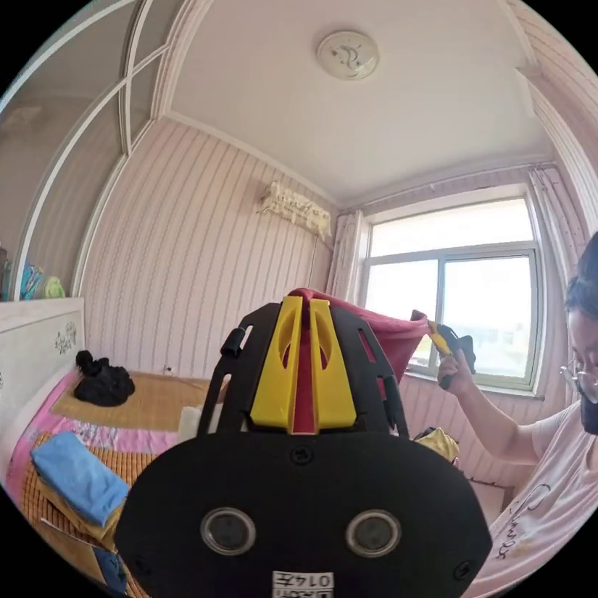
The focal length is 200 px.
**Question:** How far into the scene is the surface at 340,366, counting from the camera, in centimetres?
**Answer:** 7.8 centimetres

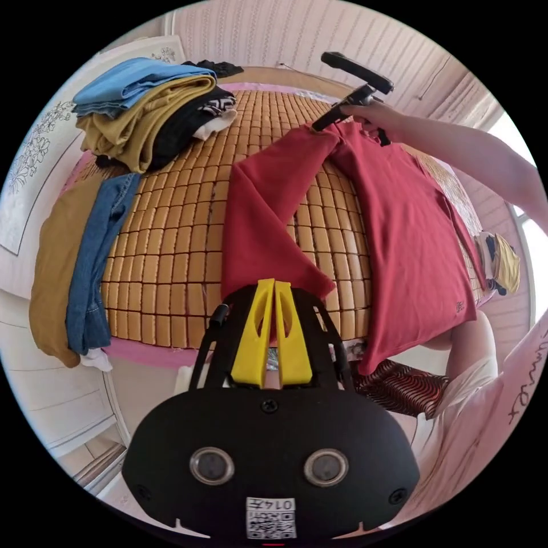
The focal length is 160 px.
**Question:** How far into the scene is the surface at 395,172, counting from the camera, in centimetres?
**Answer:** 31.0 centimetres

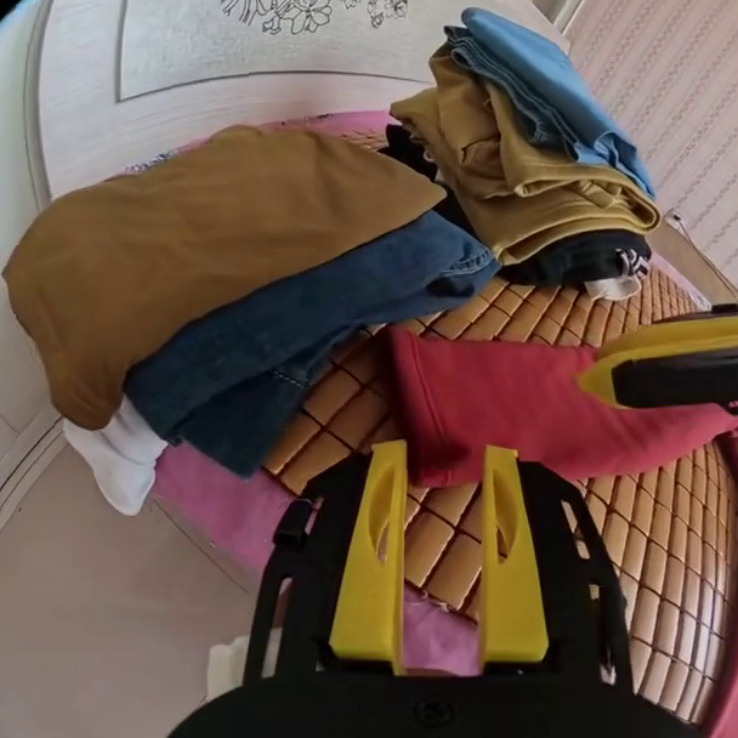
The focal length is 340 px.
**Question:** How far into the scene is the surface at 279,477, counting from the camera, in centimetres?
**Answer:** 18.5 centimetres

